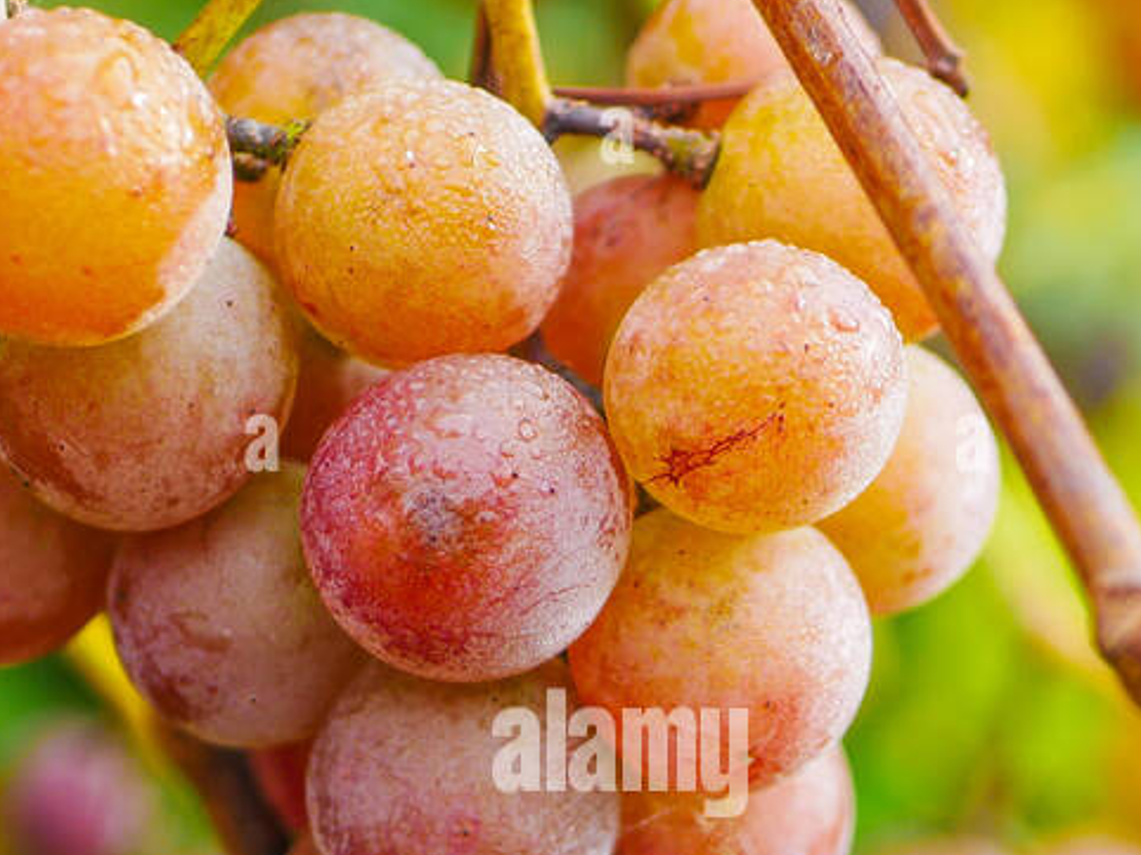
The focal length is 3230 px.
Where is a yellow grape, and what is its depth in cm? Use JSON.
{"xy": [67, 178], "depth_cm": 15.4}
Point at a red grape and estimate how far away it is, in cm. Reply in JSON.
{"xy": [465, 517], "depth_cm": 15.9}
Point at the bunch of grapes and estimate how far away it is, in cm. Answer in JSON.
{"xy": [394, 465], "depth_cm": 16.0}
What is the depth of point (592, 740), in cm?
17.2
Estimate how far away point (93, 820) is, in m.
0.331
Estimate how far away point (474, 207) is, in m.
0.160
